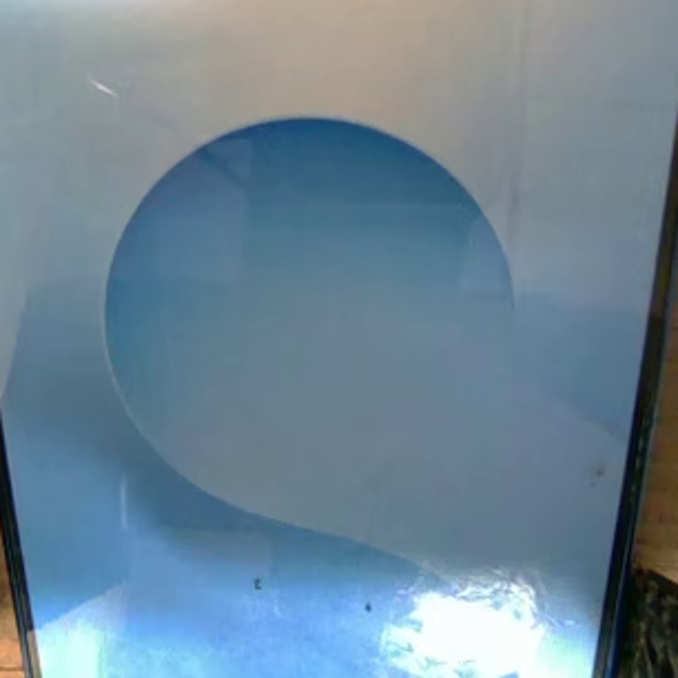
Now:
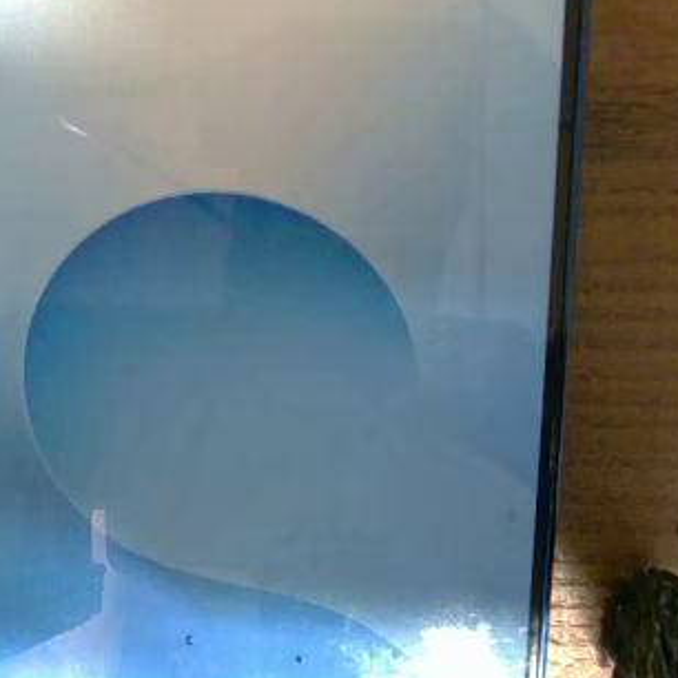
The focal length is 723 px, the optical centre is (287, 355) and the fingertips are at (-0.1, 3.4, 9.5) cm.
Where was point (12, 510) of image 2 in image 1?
[85, 443]
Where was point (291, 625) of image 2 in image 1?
[363, 573]
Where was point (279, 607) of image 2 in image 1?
[353, 553]
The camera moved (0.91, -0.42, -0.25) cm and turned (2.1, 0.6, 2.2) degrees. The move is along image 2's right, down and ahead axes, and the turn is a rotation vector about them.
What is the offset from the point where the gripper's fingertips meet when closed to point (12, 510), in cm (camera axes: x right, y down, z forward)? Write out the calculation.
In image 1: (85, 443)
Lens distortion: small
With the camera's turn undone = (85, 443) rotated by (-2.1, -0.6, -2.2) degrees = (80, 478)
Disparity in x = 80 − 12 = 68 px
Pixels from centre = 80 − 287 = -207 px
Depth = (focal length × move right − pixels from centre × move ahead) / disparity = (723 × 0.91 − (-207) × (-0.25)) / 68 = (657.93 − 51.75) / 68 = 606.18 / 68 = 8.9 cm
Right of the camera = (x − centre x) × depth / focal length = (12 − 287) × 8.9 / 723 = -3.4 cm
Down from the camera = (y − centre y) × depth / focal length = (510 − 355) × 8.9 / 723 = 1.9 cm
From the fingertips = (right, down, depth) − fingertips = (-3.4, 1.9, 8.9) − (-0.1, 3.4, 9.5) = (-3.3, -1.5, -0.6) cm
Between the fingers? maybe
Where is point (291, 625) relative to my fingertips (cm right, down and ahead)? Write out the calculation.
In image 1: (363, 573)
Lens distortion: small
With the camera's turn undone = (363, 573) rotated by (-2.1, -0.6, -2.2) degrees = (365, 599)
Disparity in x = 365 − 291 = 74 px
Pixels from centre = 365 − 287 = 78 px
Depth = (focal length × move right − pixels from centre × move ahead) / disparity = (723 × 0.91 − 78 × (-0.25)) / 74 = (657.93 − (-19.5)) / 74 = 677.43 / 74 = 9.2 cm
Right of the camera = (x − centre x) × depth / focal length = (291 − 287) × 9.2 / 723 = 0.1 cm
Down from the camera = (y − centre y) × depth / focal length = (625 − 355) × 9.2 / 723 = 3.4 cm
From the fingertips = (right, down, depth) − fingertips = (0.1, 3.4, 9.2) − (-0.1, 3.4, 9.5) = (0.2, 0.0, -0.3) cm
Between the fingers? yes
